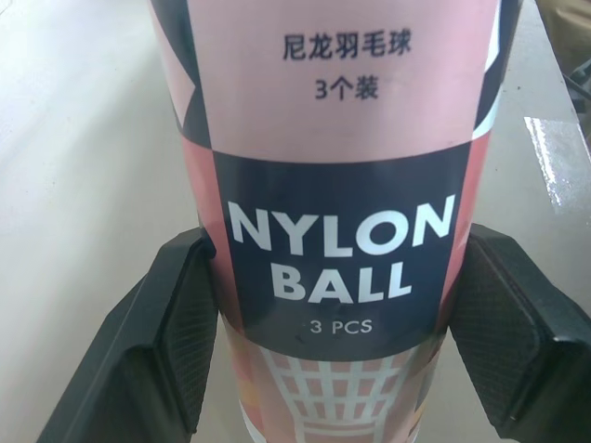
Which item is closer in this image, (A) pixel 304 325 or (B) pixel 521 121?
(A) pixel 304 325

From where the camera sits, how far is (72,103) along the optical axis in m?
0.216

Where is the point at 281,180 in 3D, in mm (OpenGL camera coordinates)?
(-2, 6, -57)

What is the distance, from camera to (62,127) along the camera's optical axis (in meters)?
0.205

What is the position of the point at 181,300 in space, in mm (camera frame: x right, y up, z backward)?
(-20, -14, -66)

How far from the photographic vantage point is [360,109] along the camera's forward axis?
0.170 ft

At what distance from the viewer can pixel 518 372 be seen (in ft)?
0.199

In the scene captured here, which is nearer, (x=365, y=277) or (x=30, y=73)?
(x=365, y=277)

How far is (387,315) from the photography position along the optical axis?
66 millimetres

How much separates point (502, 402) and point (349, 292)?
3.6 cm

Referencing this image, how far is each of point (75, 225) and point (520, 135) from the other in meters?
0.225

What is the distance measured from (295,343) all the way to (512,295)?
3.9cm

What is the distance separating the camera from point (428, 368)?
0.082 metres

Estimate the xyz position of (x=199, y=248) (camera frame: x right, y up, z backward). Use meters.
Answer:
(-0.019, -0.005, -0.074)

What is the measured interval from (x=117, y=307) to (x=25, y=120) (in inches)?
8.13

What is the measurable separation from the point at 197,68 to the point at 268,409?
7.5 cm

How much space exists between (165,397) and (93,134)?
0.600ft

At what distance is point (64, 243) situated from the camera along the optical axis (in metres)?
0.162

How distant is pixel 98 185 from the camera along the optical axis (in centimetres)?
18.0

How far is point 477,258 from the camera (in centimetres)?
7.1
